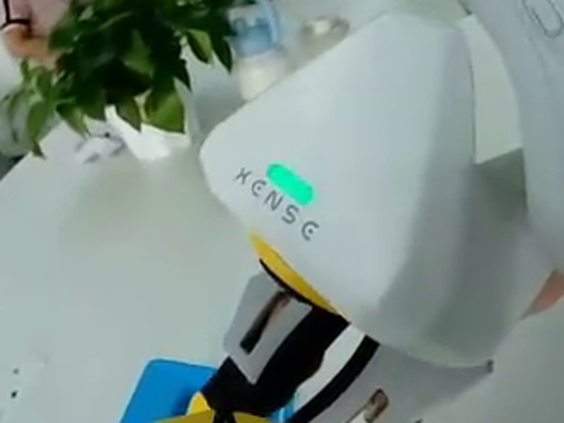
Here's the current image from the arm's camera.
Tell me how far into the scene the spot at pixel (361,91) sits, measured from the camera. -> 65mm
Work out which of the spot at pixel (412,375) and the spot at pixel (143,168) is closer to the camera. -> the spot at pixel (412,375)
Depth comparison between the spot at pixel (162,83) and the spot at pixel (459,226): which is farther? -> the spot at pixel (162,83)
Compared to the spot at pixel (328,207), how much farther from the lens is the spot at pixel (264,34)? -> 560mm
